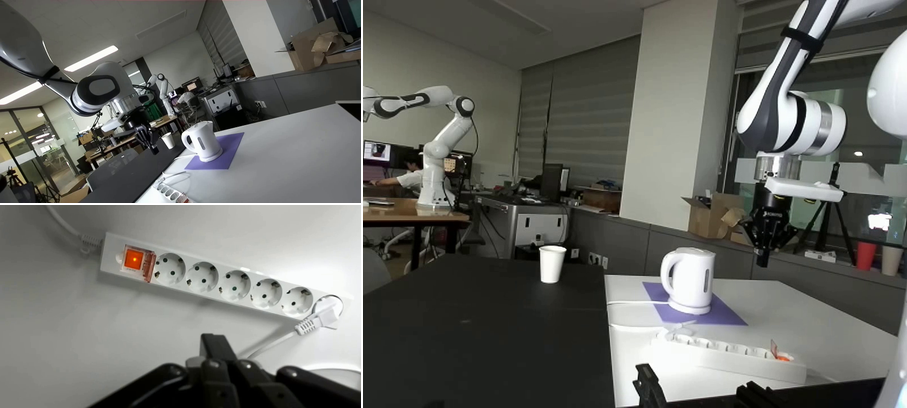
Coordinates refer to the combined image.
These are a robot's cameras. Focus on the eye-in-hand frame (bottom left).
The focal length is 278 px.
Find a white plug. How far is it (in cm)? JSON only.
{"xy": [327, 317], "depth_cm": 35.0}
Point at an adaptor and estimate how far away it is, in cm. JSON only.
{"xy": [218, 280], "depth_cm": 34.9}
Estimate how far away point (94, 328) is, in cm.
41.3
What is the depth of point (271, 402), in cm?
9.4
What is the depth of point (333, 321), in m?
0.370
